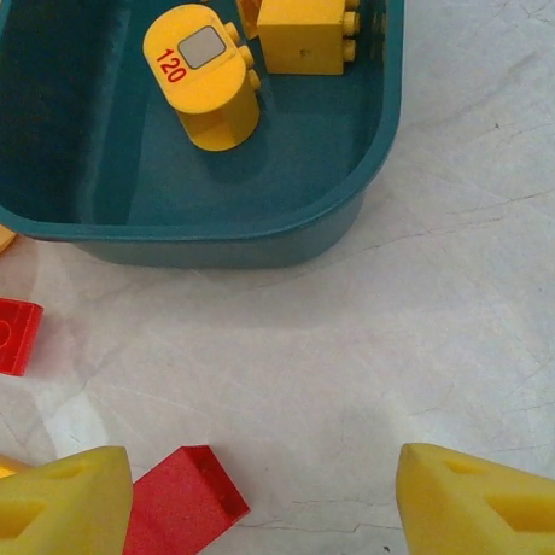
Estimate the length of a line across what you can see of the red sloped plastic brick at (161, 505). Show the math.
True span ≈ 3.1 cm
Edges: (140, 478), (198, 553)
Apparent span = √((198 - 140)² + (553 - 478)²) = 95 px
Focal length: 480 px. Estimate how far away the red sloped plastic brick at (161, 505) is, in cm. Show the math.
Depth = focal length × true span / apparent span = 480 × 3.1 / 95 = 15.7 cm
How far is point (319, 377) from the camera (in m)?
0.195
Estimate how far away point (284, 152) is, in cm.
22.7
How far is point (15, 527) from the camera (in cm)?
7.1
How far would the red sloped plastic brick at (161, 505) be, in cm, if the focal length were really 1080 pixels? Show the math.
Depth = focal length × true span / apparent span = 1080 × 3.1 / 95 = 35.2 cm
